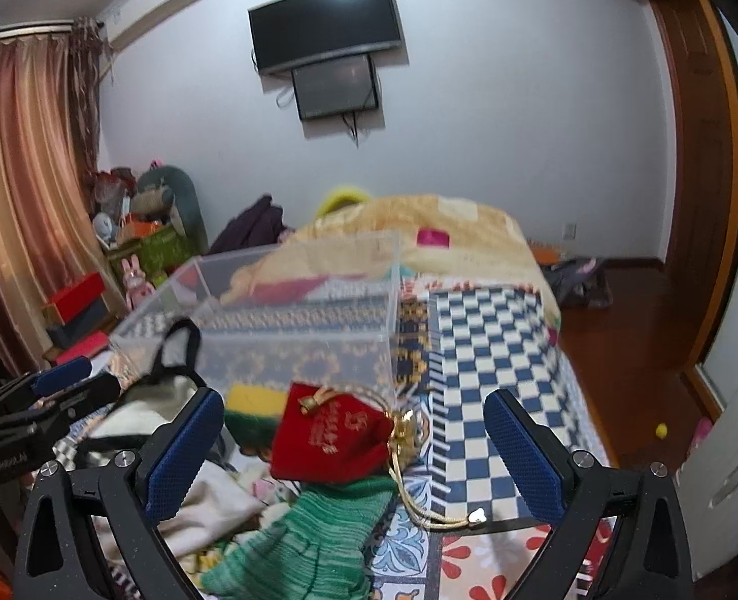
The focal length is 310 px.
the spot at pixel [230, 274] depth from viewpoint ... 35.0 centimeters
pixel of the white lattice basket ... Not in the image
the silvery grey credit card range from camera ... Not in frame
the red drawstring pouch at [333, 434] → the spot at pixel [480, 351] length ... 15.0 centimeters
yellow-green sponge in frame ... Yes
